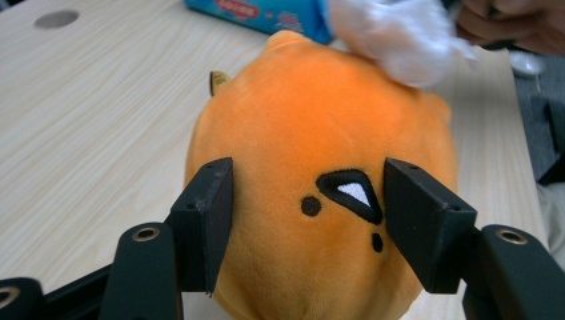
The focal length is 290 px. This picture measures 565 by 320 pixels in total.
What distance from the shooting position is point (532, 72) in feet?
4.119

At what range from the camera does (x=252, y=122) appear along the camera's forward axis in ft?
0.324

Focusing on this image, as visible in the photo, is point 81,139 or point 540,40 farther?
point 81,139

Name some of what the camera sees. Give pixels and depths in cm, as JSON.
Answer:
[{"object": "toy", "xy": [392, 32], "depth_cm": 11.4}]

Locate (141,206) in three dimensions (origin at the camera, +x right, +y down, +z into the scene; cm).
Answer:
(-9.4, 3.1, 19.2)

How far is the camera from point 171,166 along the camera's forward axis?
0.213 m

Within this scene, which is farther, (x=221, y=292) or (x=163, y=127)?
(x=163, y=127)

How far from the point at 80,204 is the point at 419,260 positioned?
208mm

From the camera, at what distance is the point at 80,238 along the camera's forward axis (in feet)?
0.586

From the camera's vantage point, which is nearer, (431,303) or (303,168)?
(303,168)

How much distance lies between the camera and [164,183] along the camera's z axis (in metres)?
0.204

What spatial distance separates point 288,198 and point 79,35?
371 mm

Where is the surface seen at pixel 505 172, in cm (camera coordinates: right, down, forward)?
(16.0, 0.9, 20.6)

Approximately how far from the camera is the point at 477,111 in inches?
9.67

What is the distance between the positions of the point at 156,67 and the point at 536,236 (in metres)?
0.335

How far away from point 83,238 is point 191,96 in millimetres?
140

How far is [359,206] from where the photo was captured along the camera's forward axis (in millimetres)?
91

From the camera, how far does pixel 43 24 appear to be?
1.136 ft
